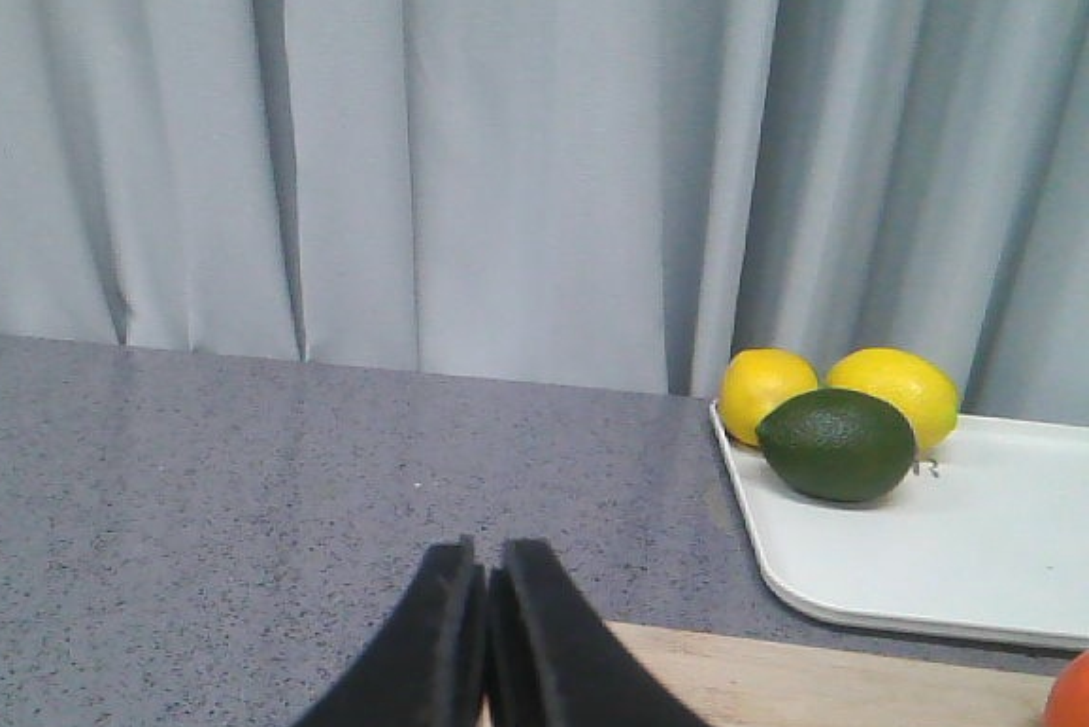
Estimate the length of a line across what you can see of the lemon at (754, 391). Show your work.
Physical span ≈ 6.3 cm
Opposite edges: (723, 422), (793, 354)
Apparent span = √((793 - 723)² + (422 - 354)²) = 98 px
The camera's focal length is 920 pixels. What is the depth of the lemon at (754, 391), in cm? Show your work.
Distance = focal length · physical span / apparent span = 920 · 6.3 / 98 = 59.1 cm
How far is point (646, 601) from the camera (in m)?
0.445
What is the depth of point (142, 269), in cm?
68.3
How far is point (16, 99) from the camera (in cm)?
63.5
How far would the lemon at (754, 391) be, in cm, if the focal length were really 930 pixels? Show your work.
Distance = focal length · physical span / apparent span = 930 · 6.3 / 98 = 59.8 cm
